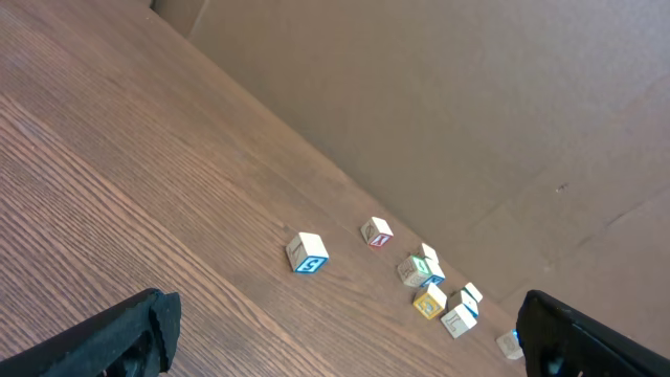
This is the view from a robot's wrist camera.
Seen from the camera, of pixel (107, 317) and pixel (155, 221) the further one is pixel (155, 221).
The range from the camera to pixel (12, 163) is 0.250 meters.
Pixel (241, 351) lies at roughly 0.255 meters from the camera.
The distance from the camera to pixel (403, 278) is 0.481 meters.
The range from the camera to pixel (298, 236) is 0.359 meters.
